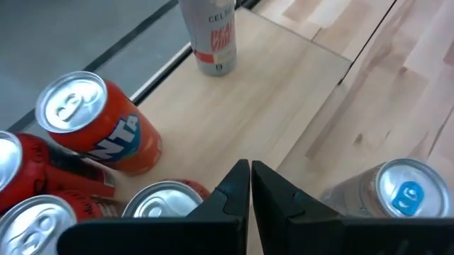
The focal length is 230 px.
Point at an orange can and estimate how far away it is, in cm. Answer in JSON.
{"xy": [89, 116], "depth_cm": 16.8}
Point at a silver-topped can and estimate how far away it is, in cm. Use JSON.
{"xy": [208, 14], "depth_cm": 22.4}
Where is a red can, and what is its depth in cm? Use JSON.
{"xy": [43, 168], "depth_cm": 16.7}
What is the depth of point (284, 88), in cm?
30.6
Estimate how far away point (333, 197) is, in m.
0.253
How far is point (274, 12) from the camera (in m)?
0.422
